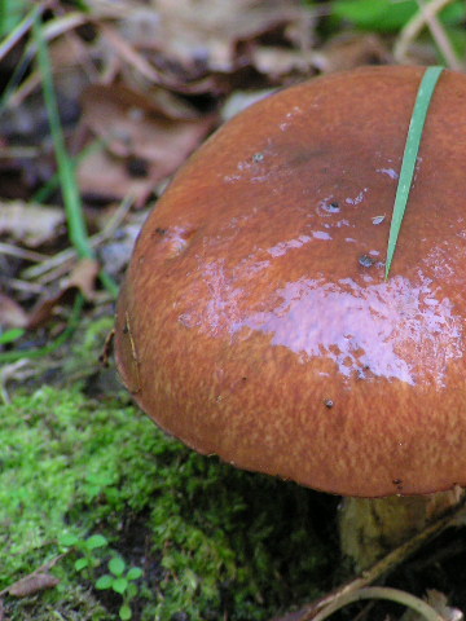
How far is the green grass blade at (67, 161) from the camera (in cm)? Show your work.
Edges: (34, 23), (111, 296)
True span ~ 6.6 cm
Apparent span = sqrt((111 - 34)**2 + (296 - 23)**2) = 284 px
Focal length ~ 5710 px
Distance from the camera = focal length * true span / apparent span = 5710 * 6.6 / 284 = 132.7 cm
